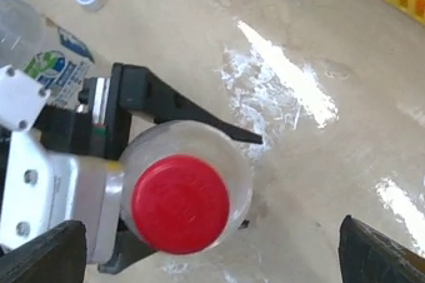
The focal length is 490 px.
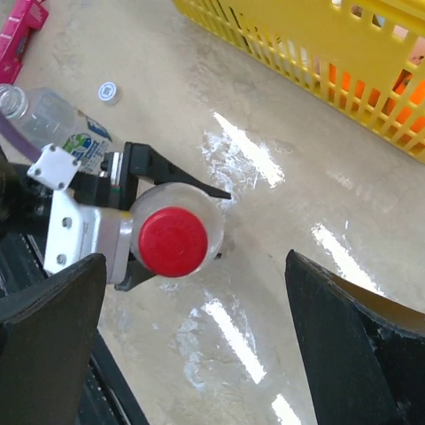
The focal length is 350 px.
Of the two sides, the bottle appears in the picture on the left.
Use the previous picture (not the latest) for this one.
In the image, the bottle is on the left.
